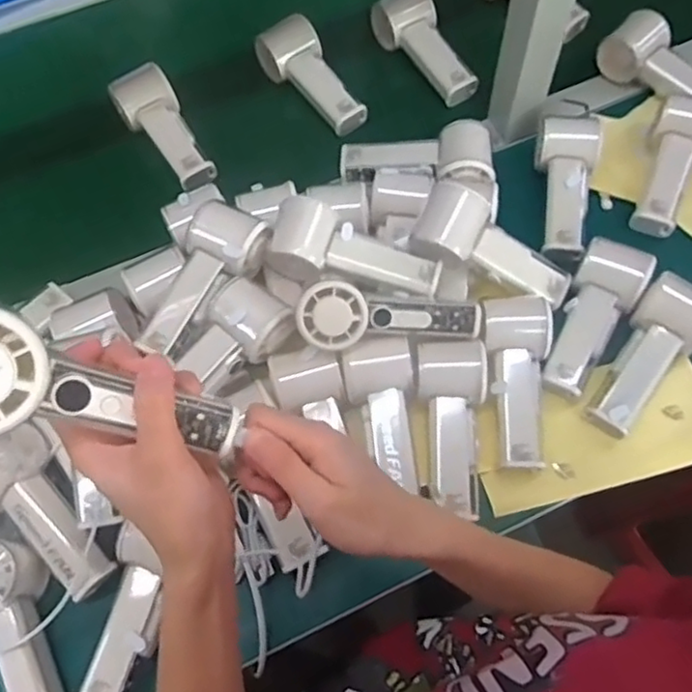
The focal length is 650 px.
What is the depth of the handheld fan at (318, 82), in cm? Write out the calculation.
Endpoints: (273, 25), (345, 135)
True span ≈ 14.7 cm
Span in the image = sqrt((345 - 273)^2 + (135 - 25)^2) = 131 px
Distance from the camera = focal length * true span / span in the image = 650 * 14.7 / 131 = 72.9 cm
